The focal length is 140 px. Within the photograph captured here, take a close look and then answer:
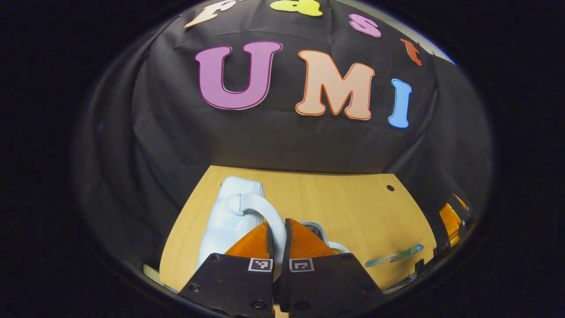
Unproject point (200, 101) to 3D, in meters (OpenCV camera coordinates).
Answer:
(-0.300, -0.251, 0.416)

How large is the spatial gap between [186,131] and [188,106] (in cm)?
13.3

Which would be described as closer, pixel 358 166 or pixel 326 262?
pixel 326 262

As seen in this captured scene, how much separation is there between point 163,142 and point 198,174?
0.280 m

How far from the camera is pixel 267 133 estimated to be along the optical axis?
0.518m

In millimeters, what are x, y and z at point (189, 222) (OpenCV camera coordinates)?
(-315, 237, 368)

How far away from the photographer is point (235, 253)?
74 mm

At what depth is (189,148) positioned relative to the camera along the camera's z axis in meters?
0.562

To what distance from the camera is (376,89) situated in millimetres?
380

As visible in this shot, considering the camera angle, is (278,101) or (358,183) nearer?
(278,101)

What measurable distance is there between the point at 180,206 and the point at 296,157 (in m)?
0.891

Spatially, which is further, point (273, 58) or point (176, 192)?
point (176, 192)

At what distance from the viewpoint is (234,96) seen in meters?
0.416

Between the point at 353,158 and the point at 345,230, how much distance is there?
37.2cm

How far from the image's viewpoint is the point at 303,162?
24.06 inches

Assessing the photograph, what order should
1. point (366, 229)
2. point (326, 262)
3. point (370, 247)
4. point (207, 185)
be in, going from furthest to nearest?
1. point (207, 185)
2. point (366, 229)
3. point (370, 247)
4. point (326, 262)

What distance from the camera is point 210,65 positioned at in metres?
0.324

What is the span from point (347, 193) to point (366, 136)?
0.290m

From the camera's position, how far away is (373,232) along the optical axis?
0.351 meters

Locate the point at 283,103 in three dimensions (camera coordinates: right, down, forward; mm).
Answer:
(6, -221, 439)

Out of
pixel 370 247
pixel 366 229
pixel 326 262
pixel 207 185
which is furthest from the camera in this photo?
pixel 207 185

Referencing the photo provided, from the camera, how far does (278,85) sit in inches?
15.59

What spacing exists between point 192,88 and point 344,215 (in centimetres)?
75.7
